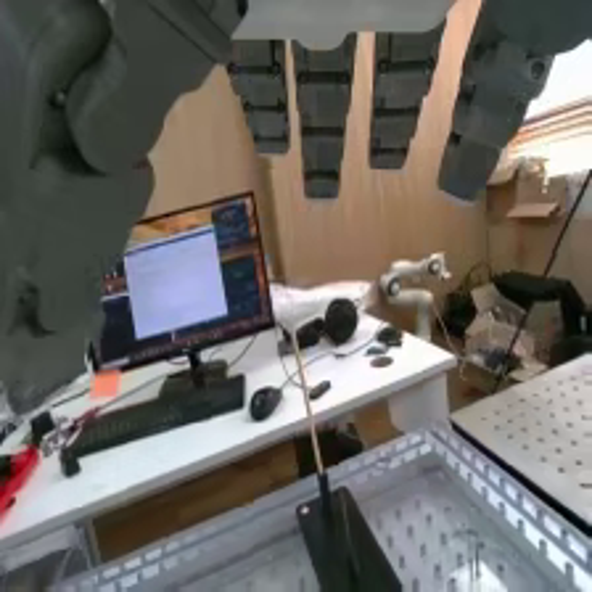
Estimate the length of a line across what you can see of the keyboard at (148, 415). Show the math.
Actual size ≈ 43.0 cm
Endpoints: (77, 437), (244, 387)
Apparent size = sqrt((244 - 77)^2 + (437 - 387)^2) = 174 px
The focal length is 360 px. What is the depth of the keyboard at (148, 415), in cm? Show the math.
Distance from the camera = focal length * actual size / apparent size = 360 * 43.0 / 174 = 89.0 cm
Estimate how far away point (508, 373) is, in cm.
203.7
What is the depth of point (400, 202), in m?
2.996
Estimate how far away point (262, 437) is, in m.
0.772
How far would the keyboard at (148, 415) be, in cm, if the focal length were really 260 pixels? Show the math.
Distance from the camera = focal length * actual size / apparent size = 260 * 43.0 / 174 = 64.3 cm
